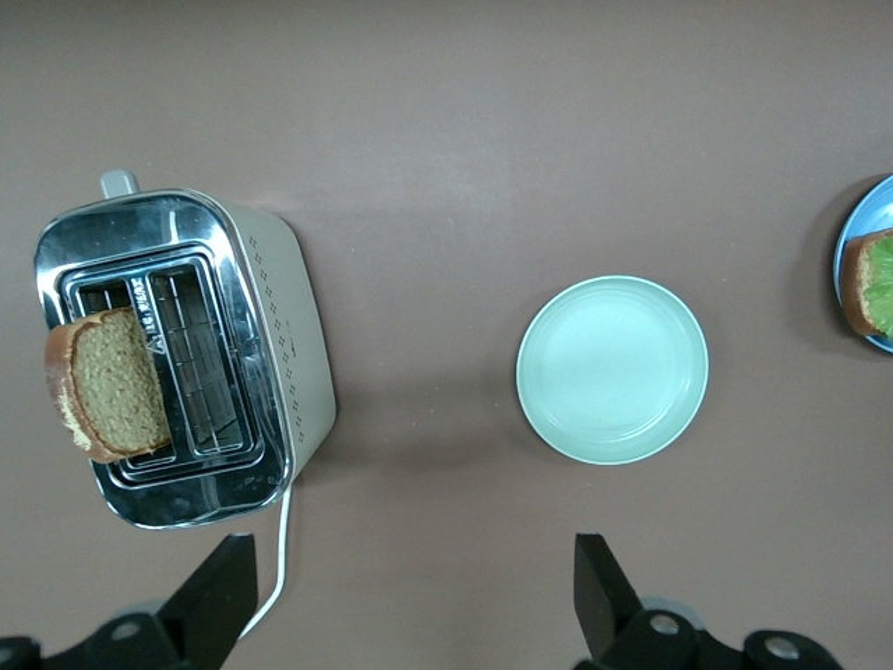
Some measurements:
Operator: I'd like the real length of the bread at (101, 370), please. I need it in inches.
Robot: 4in.
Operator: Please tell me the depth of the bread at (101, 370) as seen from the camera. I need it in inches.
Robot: 15in.
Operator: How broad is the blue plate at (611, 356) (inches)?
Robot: 8in.
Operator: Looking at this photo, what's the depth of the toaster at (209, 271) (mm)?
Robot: 383mm.
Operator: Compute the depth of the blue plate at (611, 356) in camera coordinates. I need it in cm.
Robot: 57cm.
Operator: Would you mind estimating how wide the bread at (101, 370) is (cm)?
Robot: 7cm.
